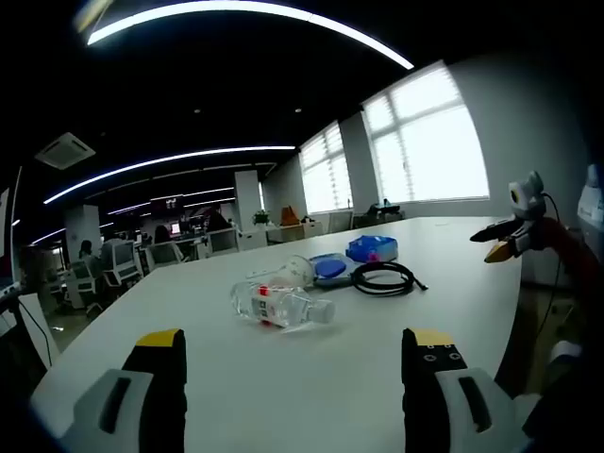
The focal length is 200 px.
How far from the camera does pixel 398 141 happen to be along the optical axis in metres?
2.348

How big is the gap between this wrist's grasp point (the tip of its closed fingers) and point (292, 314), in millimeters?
158

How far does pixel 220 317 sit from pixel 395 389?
0.318 metres

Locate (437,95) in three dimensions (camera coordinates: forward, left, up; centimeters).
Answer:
(151.8, -164.8, 170.8)

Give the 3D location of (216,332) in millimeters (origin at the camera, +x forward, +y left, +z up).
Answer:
(279, 139, -158)

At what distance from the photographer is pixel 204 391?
0.148 meters

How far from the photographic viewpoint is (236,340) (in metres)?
0.258

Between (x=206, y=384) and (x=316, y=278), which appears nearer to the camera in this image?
(x=206, y=384)

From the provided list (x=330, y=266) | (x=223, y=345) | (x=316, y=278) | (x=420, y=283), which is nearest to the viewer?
(x=223, y=345)

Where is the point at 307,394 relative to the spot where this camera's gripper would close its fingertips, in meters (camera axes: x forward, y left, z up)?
(0.025, -0.008, -0.102)

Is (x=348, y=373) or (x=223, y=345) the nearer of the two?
(x=348, y=373)

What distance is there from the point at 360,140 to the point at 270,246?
272.0 cm

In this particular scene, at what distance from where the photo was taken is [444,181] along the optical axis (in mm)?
1851

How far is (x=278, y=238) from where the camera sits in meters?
3.368

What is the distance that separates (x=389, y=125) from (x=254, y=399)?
3.191 m

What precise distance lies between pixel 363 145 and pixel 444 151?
4.773ft

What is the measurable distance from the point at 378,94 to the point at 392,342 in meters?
3.388

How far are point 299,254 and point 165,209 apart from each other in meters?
5.051

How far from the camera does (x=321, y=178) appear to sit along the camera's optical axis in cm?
426.8

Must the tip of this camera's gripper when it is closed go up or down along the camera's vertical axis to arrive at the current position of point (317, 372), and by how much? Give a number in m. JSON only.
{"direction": "down", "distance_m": 0.097}

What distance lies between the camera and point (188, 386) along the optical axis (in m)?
0.150

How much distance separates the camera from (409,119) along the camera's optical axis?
205.9cm

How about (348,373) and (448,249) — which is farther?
(448,249)

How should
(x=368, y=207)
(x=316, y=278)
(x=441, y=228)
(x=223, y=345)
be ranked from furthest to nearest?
(x=368, y=207), (x=441, y=228), (x=316, y=278), (x=223, y=345)

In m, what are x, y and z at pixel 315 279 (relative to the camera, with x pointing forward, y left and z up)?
(0.435, -0.031, -0.096)

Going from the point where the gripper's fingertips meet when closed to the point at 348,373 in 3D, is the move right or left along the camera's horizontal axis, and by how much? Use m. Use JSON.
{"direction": "right", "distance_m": 0.052}

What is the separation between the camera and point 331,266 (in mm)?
517
